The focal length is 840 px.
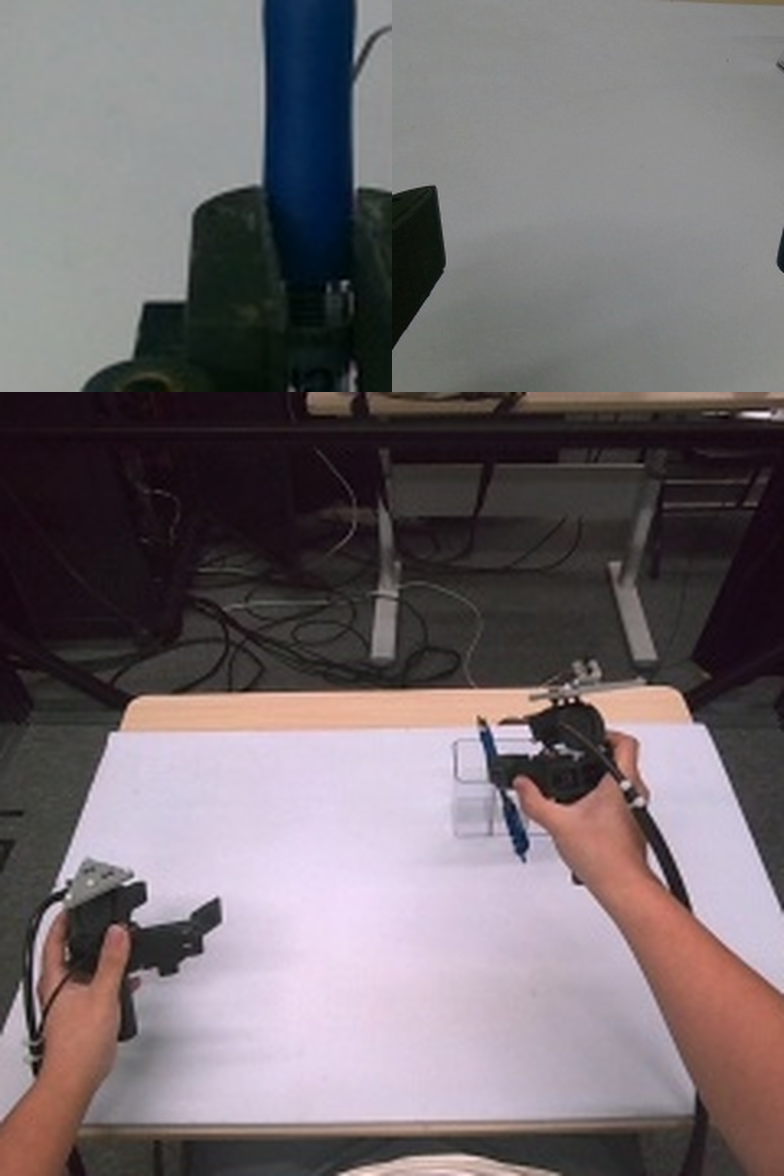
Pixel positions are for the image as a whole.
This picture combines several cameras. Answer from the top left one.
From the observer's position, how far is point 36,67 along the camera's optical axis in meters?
0.383

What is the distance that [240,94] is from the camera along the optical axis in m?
0.345

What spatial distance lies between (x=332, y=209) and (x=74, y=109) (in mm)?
281

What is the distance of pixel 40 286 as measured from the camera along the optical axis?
31.9 cm

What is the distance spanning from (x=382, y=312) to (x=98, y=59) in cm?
30.9

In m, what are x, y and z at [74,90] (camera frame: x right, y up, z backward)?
(-0.052, 0.046, -0.369)

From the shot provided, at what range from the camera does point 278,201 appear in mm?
94

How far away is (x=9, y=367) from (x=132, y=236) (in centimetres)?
6.5

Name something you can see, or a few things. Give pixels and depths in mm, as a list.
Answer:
- blue pen (309,113): 92 mm

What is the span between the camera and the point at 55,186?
1.126 ft

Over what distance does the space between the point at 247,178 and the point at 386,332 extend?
0.242 meters

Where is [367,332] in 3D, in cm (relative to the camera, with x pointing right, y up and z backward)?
(1.8, -1.5, -8.8)

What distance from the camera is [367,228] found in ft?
0.304

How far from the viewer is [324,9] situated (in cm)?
9.0

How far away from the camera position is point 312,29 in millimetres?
90
